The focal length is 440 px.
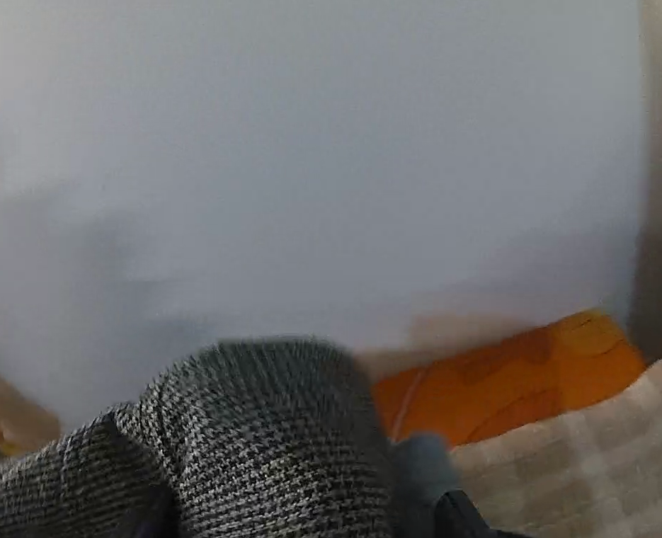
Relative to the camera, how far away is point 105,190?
18.9cm

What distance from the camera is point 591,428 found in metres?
0.187

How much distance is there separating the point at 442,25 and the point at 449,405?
20.1 centimetres

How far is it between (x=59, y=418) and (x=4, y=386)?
0.051 meters

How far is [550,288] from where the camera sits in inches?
9.69

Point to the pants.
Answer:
(284, 522)

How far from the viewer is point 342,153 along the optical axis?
19.5 cm

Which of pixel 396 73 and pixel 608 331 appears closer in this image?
pixel 396 73

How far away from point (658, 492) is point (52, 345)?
0.344 meters

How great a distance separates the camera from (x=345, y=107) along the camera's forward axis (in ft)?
0.599

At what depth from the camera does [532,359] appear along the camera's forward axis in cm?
24.5

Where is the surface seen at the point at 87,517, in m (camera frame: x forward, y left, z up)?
(0.092, 0.067, -0.065)

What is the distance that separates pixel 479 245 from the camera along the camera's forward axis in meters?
0.228

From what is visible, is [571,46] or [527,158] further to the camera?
[527,158]

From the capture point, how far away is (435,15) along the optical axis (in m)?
0.161

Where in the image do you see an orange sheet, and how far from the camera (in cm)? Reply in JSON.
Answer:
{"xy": [510, 374], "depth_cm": 24.2}

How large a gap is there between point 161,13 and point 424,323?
212mm

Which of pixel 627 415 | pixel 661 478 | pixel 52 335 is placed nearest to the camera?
pixel 661 478

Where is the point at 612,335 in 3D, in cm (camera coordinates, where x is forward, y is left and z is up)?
(23.5, -17.8, -3.1)
